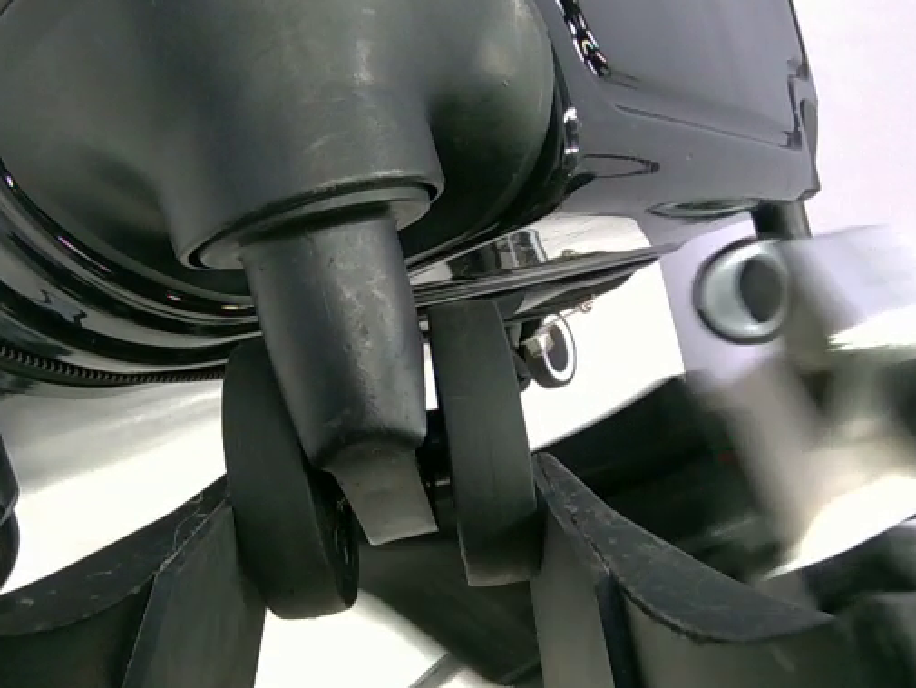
**Question:** Let me know the length of the large wheel at pixel x=479, y=398.
**Answer:** 4.9 centimetres

**Question:** I need the width of the large wheel at pixel x=479, y=398.
**Answer:** 1.4 centimetres

**Question:** Need depth of the large wheel at pixel x=479, y=398 from the camera.
**Answer:** 12.0 centimetres

